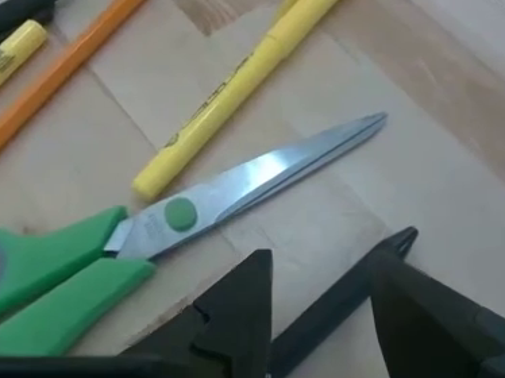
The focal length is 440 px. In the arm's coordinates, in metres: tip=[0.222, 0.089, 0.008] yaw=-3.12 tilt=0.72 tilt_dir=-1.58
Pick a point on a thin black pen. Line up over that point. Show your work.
Thin black pen: at (334, 308)
Where the gripper would land: (311, 286)
Offset right in the image ~ 0.007 m
Offset up in the image ~ -0.007 m
Image right, in the arm's axes = (cos(yaw), sin(yaw)) = (cos(-3.12), sin(-3.12)) = (-1.000, -0.022)
Image up, in the arm's axes = (-sin(yaw), cos(yaw)) = (0.022, -1.000)
Move = offset right * image right + offset up * image up = 0.007 * (-1.000, -0.022) + (-0.007) * (0.022, -1.000) = (-0.007, 0.007) m
Target = tip + move = (0.222, 0.089) + (-0.007, 0.007) = (0.215, 0.096) m
Length of the move = sqrt((-0.007)**2 + 0.007**2) = 0.010 m
Lined up to begin with (within 0.02 m)? 0.010 < 0.02, so yes
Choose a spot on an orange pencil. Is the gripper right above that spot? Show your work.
Orange pencil: at (23, 95)
Where the gripper would land: (311, 286)
Offset right in the image ~ -0.104 m
Offset up in the image ~ 0.068 m
Image right, in the arm's axes = (cos(yaw), sin(yaw)) = (cos(-3.12), sin(-3.12)) = (-1.000, -0.022)
Image up, in the arm's axes = (-sin(yaw), cos(yaw)) = (0.022, -1.000)
Move = offset right * image right + offset up * image up = -0.104 * (-1.000, -0.022) + 0.068 * (0.022, -1.000) = (0.105, -0.066) m
Target = tip + move = (0.222, 0.089) + (0.105, -0.066) = (0.327, 0.023) m
Length of the move = sqrt(0.105**2 + (-0.066)**2) = 0.124 m
Lined up (within 0.02 m)? 0.124 >= 0.02, so no
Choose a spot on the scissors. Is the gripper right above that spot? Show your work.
Scissors: at (23, 284)
Where the gripper would land: (311, 286)
Offset right in the image ~ -0.085 m
Offset up in the image ~ -0.001 m
Image right, in the arm's axes = (cos(yaw), sin(yaw)) = (cos(-3.12), sin(-3.12)) = (-1.000, -0.022)
Image up, in the arm's axes = (-sin(yaw), cos(yaw)) = (0.022, -1.000)
Move = offset right * image right + offset up * image up = -0.085 * (-1.000, -0.022) + (-0.001) * (0.022, -1.000) = (0.085, 0.003) m
Target = tip + move = (0.222, 0.089) + (0.085, 0.003) = (0.307, 0.092) m
Length of the move = sqrt(0.085**2 + 0.003**2) = 0.085 m
Lined up (within 0.02 m)? 0.085 >= 0.02, so no
